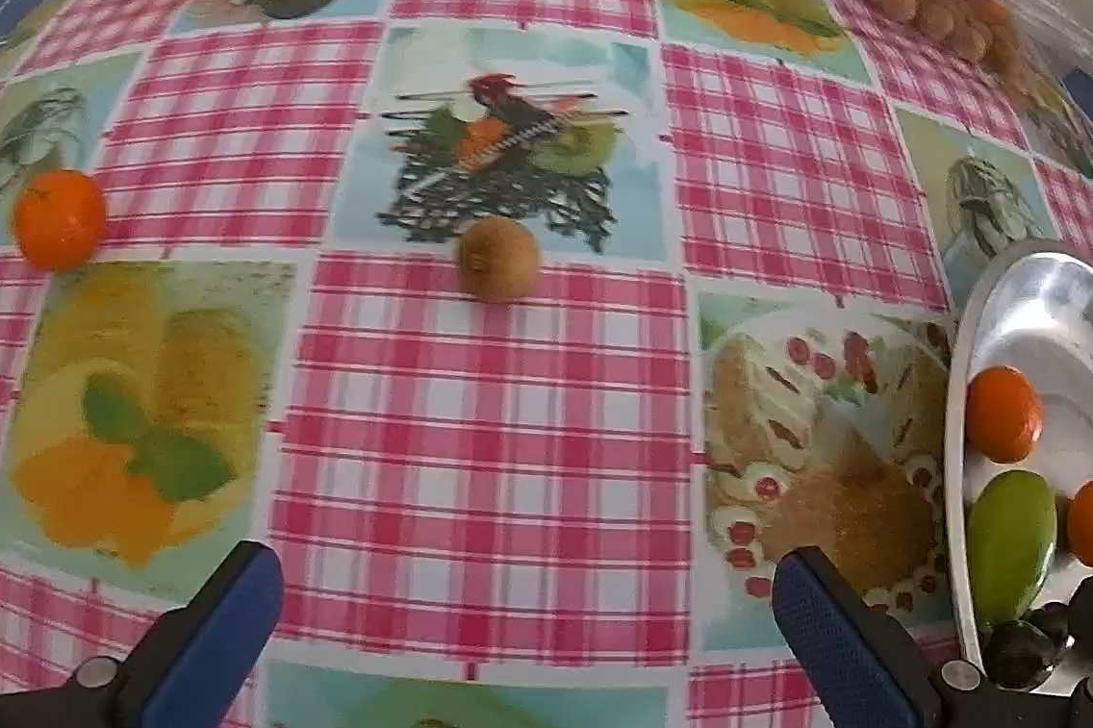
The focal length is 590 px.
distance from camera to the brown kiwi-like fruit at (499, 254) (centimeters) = 16.2
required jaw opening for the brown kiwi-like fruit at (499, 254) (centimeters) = 2.3
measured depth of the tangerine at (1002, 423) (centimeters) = 15.2
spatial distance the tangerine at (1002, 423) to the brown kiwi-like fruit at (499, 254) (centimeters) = 17.7
